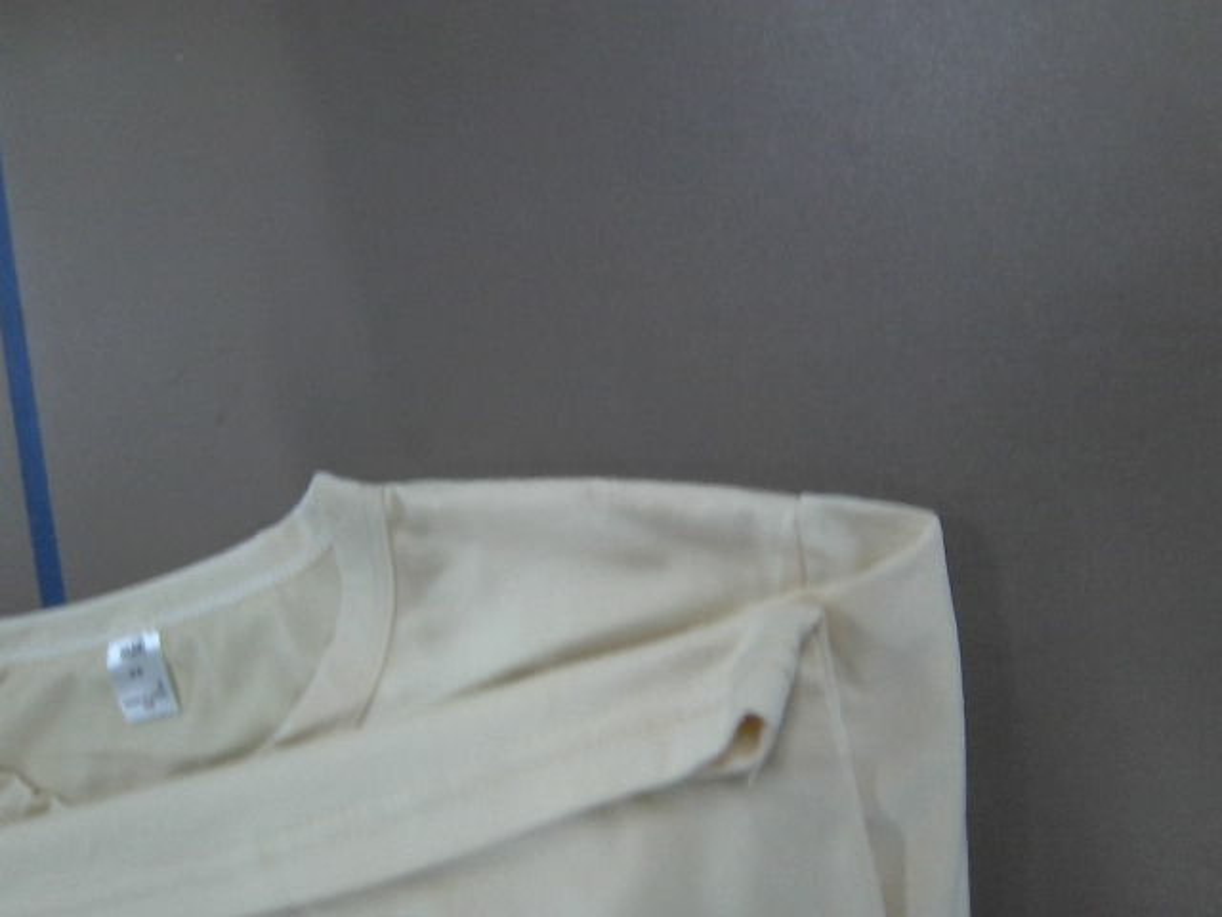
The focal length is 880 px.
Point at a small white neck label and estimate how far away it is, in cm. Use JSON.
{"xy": [138, 669], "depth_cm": 26.9}
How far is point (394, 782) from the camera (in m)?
0.245
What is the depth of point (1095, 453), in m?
0.203
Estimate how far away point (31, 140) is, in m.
0.298
